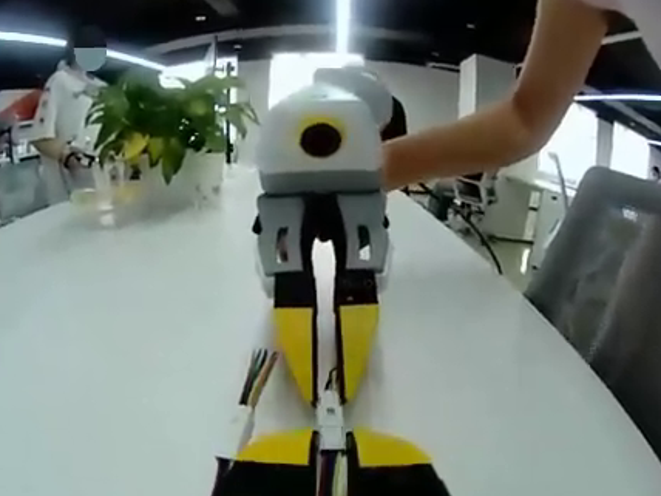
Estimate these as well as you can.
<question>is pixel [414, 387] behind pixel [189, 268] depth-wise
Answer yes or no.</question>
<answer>No</answer>
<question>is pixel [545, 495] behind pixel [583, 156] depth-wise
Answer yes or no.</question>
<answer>No</answer>
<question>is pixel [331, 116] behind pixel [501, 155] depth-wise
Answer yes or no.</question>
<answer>No</answer>
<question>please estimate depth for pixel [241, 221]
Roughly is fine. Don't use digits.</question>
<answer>Fifty-three centimetres</answer>
